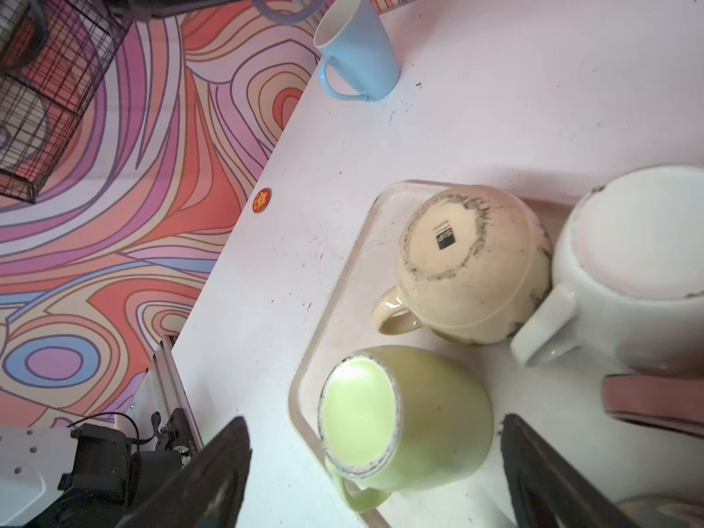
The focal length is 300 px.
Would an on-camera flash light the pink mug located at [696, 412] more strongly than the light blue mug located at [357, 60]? yes
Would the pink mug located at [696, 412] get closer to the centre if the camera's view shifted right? yes
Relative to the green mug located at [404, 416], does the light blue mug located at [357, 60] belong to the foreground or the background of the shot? the background
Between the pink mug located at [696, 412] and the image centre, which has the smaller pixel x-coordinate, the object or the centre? the centre
